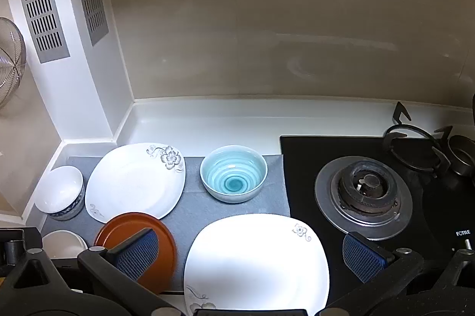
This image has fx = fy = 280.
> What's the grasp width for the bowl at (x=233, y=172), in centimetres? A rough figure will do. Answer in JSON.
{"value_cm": 12}
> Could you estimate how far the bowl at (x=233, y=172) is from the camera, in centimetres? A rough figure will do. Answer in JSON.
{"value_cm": 53}
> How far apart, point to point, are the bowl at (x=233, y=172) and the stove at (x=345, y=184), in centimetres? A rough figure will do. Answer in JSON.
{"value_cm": 21}
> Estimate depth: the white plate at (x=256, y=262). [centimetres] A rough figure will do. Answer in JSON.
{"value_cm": 40}
